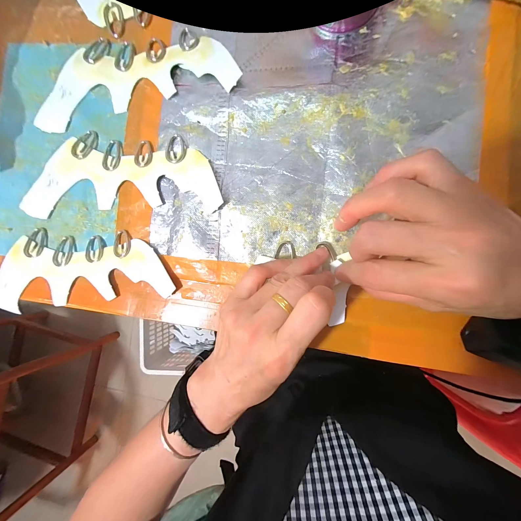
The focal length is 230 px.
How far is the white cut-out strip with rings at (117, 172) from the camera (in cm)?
23.2
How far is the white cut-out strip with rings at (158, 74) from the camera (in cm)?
23.2
